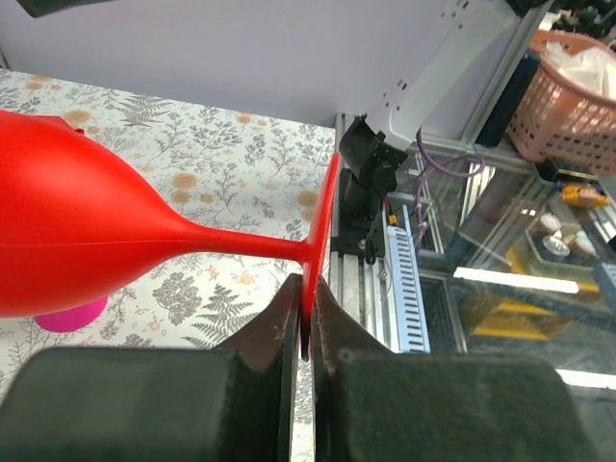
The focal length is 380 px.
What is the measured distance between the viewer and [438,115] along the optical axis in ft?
2.667

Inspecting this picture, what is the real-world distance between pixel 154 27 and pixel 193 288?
0.563 metres

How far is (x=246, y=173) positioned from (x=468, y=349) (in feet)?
1.418

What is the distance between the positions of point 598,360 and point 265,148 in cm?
60.9

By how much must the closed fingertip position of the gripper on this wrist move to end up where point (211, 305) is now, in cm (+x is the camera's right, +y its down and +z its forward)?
(-11.7, 6.6, 30.7)

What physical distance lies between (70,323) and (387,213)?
471 millimetres

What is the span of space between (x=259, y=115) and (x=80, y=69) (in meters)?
0.404

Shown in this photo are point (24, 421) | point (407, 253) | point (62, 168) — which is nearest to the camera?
point (24, 421)

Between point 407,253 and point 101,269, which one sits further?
point 407,253

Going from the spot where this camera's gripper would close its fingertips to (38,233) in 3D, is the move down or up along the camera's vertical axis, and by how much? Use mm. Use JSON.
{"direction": "up", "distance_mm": 19}

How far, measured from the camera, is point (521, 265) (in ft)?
1.947

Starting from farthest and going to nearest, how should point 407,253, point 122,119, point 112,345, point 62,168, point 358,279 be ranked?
point 122,119, point 407,253, point 358,279, point 112,345, point 62,168

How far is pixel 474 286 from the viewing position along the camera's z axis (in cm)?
54.8

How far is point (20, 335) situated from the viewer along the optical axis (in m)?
0.394

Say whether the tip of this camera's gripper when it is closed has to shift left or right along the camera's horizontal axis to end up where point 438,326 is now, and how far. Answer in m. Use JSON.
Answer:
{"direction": "right", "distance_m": 0.172}

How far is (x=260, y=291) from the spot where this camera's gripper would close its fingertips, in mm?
342

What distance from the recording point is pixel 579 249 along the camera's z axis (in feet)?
2.117

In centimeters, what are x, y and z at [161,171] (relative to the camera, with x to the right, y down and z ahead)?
(-24.3, -10.5, 60.9)

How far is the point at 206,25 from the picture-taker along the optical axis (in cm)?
71.9

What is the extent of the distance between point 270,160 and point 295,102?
0.710 ft

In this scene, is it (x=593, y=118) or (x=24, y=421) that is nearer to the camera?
(x=24, y=421)

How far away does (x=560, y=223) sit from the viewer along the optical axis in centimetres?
68.9

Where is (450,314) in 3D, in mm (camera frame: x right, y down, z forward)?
(191, 106, 505)

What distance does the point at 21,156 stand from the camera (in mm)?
115

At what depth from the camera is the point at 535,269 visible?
0.594 m

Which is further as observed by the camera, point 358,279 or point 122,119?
point 122,119

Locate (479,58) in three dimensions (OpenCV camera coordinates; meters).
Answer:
(0.330, -0.346, 0.720)
